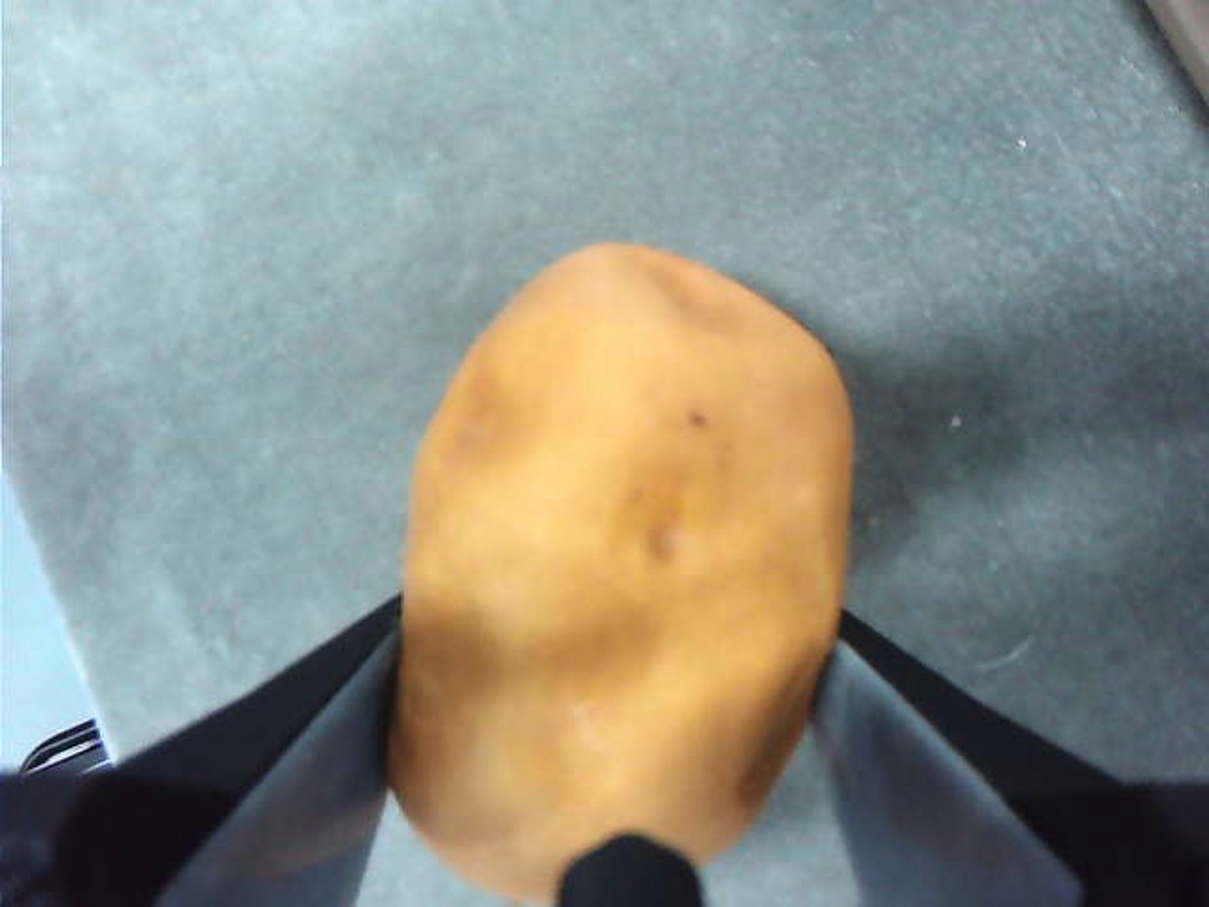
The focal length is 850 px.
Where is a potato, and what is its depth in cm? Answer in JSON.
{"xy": [624, 565], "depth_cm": 9.2}
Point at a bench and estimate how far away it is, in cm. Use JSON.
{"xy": [227, 227], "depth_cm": 16.4}
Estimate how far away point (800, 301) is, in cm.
14.6
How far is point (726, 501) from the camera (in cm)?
9.8
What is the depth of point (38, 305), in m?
0.170
